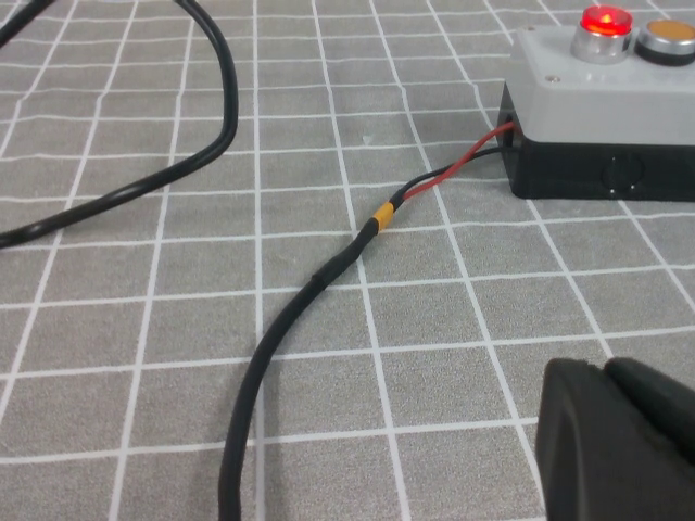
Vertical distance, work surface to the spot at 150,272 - 0.0 centimetres
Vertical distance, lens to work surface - 21.3 centimetres
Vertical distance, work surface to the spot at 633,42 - 7.0 centimetres
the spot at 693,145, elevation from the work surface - 3.3 centimetres
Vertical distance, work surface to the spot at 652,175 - 1.5 centimetres
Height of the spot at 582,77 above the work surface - 6.4 centimetres
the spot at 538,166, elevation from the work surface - 1.9 centimetres
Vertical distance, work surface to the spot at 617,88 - 6.3 centimetres
